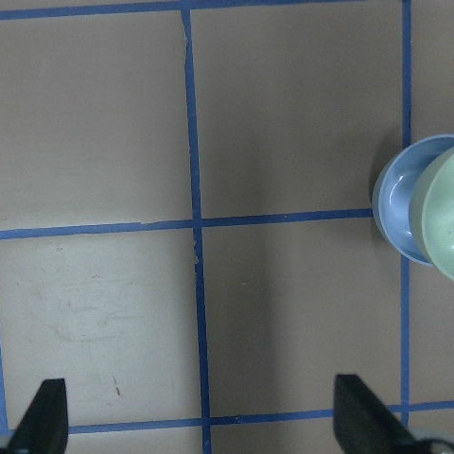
Need to align with the green bowl located at [437, 200]: what's my horizontal and vertical correction? Answer in centimetres. Use a full sentence.
Answer: To line the gripper up with the green bowl located at [437, 200], it should move 26.2 cm to the right and 5.3 cm up.
Distance of the green bowl located at [437, 200] from the lens? Answer in centimetres. Use a full sentence.
Answer: The distance from the camera to the green bowl located at [437, 200] is 44.2 cm.
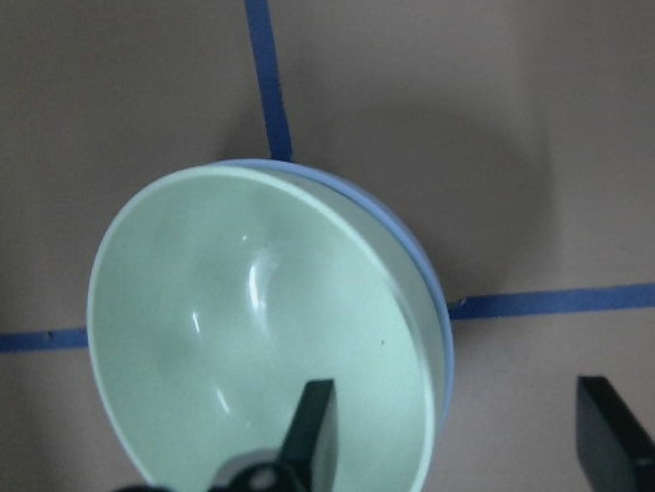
Need to align with the green bowl located at [247, 282]: what's my horizontal and vertical correction? Answer in centimetres. Use a full sentence.
Answer: To line the gripper up with the green bowl located at [247, 282], it should move 8.0 cm to the left and 1.0 cm up.
Distance of the green bowl located at [247, 282] from the lens? Answer in centimetres. Use a full sentence.
Answer: The distance from the camera to the green bowl located at [247, 282] is 25.0 cm.
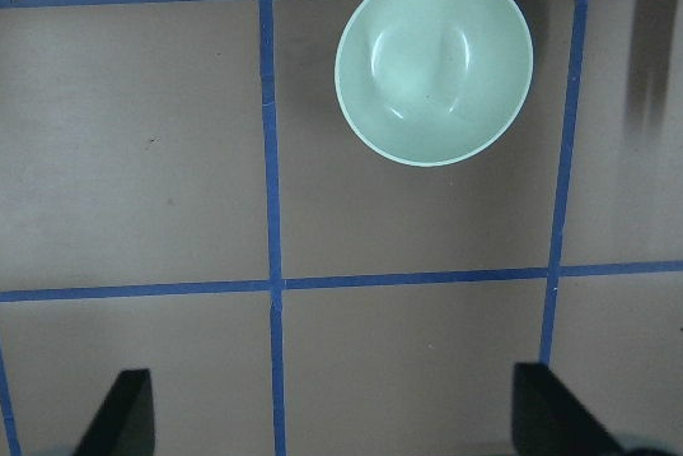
Need to align with the green bowl located at [436, 51]: what's my horizontal and vertical correction? Answer in centimetres. Use a full sentence.
Answer: To line the gripper up with the green bowl located at [436, 51], it should move 10.2 cm to the right and 11.1 cm up.
Distance of the green bowl located at [436, 51] from the lens? Answer in centimetres. Use a full sentence.
Answer: The distance from the camera to the green bowl located at [436, 51] is 45.0 cm.
